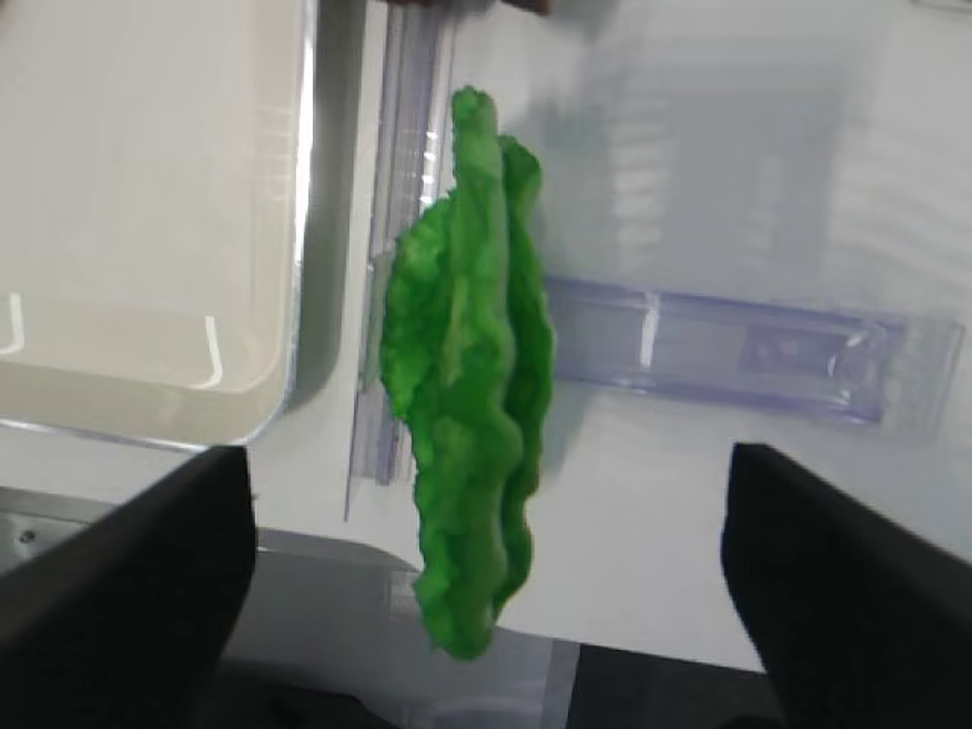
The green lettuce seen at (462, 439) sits 1.0 centimetres from the gripper's fingertips.
